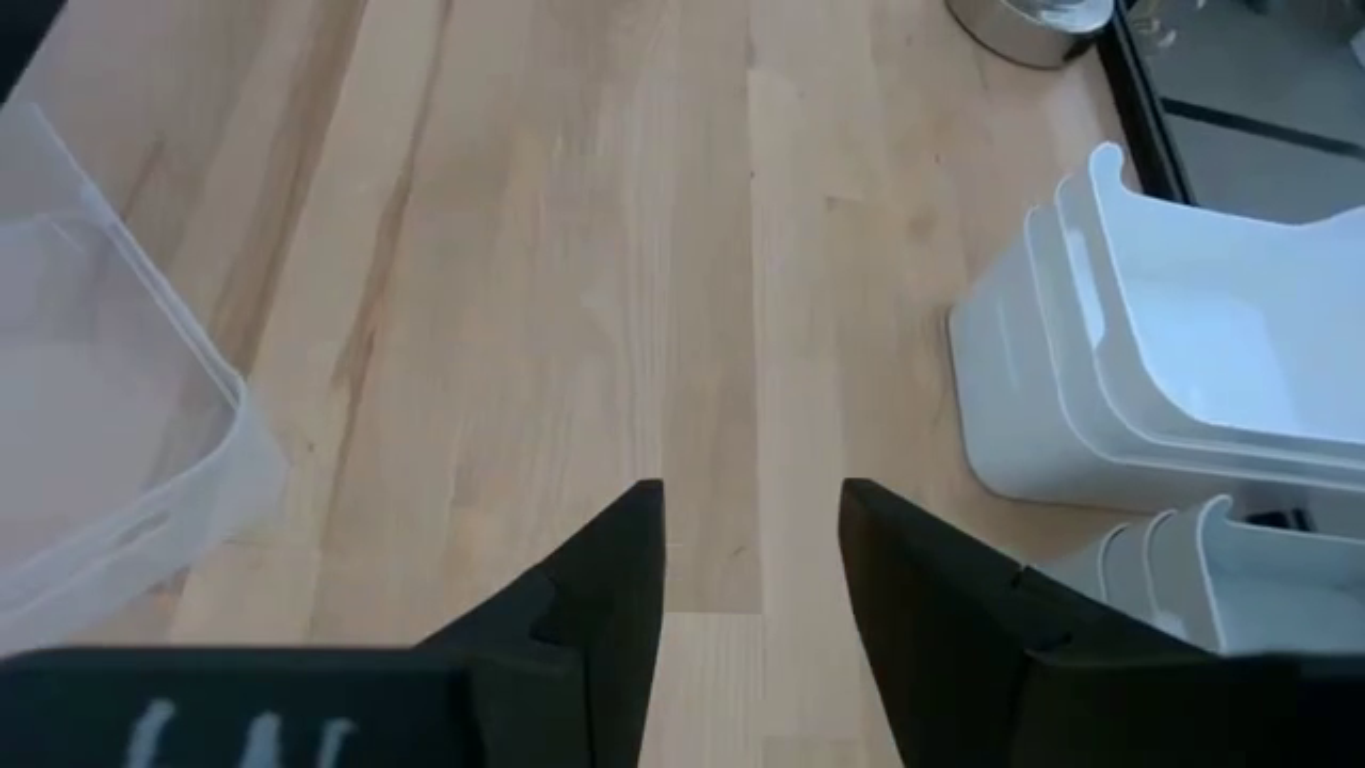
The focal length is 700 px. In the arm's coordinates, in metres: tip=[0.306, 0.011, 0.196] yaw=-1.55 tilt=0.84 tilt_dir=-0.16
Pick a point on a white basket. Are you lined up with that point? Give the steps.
White basket: pixel (139, 451)
Spot straight below the gripper: (615, 646)
Gap right in the image ≈ -0.198 m
Gap up in the image ≈ 0.069 m
Image right, in the arm's axes = (cos(yaw), sin(yaw)) = (cos(-1.55), sin(-1.55)) = (0.021, -1.000)
Image up, in the arm's axes = (-sin(yaw), cos(yaw)) = (1.000, 0.021)
Move = gap right × image right + gap up × image up = -0.198 × (0.021, -1.000) + 0.069 × (1.000, 0.021) = (0.065, 0.199) m
Target = tip + move = (0.306, 0.011) + (0.065, 0.199) = (0.371, 0.210) m
Length of the move = √(0.065² + 0.199²) = 0.209 m
Lined up (within 0.02 m)? 0.209 ≥ 0.02, so no
